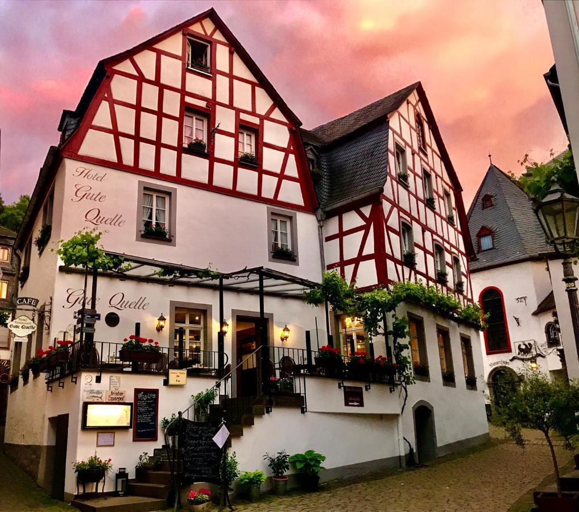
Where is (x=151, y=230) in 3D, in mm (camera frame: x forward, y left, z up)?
(15781, 3468, 651)

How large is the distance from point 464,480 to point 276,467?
4366 mm

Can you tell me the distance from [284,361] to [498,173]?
92.6ft

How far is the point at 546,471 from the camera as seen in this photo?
47.0ft

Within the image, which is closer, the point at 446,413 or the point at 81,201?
the point at 81,201

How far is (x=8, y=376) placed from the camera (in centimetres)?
2162

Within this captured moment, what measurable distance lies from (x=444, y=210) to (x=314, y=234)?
6890 millimetres

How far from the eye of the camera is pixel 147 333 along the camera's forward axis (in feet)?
49.2

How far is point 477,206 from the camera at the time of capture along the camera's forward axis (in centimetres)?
3906

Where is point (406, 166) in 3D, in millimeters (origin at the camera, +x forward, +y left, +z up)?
(21156, -3940, 3020)

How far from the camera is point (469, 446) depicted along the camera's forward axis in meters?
20.4

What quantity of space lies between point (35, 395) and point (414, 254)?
11625 millimetres

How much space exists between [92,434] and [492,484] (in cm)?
812

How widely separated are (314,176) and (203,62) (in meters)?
5.11

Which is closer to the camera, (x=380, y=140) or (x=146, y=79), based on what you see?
(x=146, y=79)

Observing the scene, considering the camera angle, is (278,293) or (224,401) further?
(278,293)

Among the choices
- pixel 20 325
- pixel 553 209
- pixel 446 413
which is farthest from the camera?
pixel 446 413

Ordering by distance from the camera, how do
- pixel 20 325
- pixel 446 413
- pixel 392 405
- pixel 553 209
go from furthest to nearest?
pixel 446 413 > pixel 392 405 > pixel 20 325 > pixel 553 209

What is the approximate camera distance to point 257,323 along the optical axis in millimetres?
17516

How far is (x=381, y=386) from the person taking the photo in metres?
16.1

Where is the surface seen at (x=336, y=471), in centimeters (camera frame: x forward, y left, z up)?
(1397, -104, -480)

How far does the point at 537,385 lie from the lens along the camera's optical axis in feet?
31.7

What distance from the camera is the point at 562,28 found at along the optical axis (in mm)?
4680
